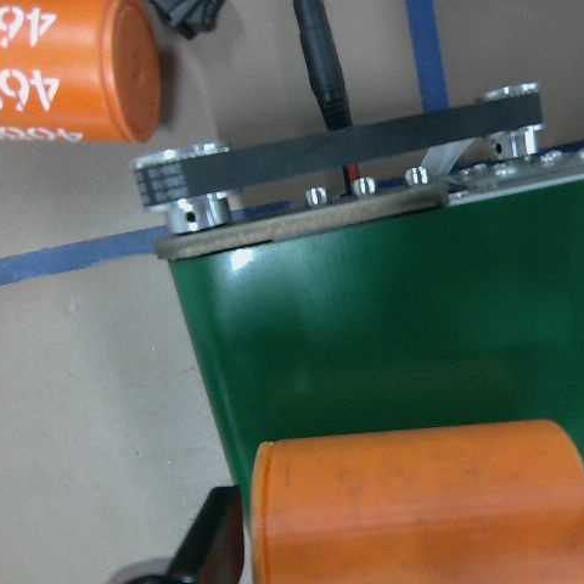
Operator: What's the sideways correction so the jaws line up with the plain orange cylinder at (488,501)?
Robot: Right: 17 mm
